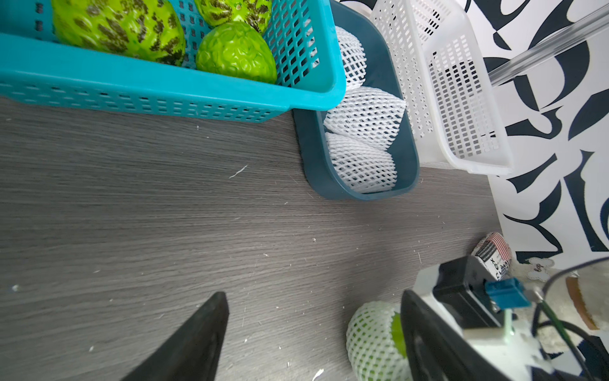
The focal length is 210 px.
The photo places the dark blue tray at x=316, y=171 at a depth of 234 mm.
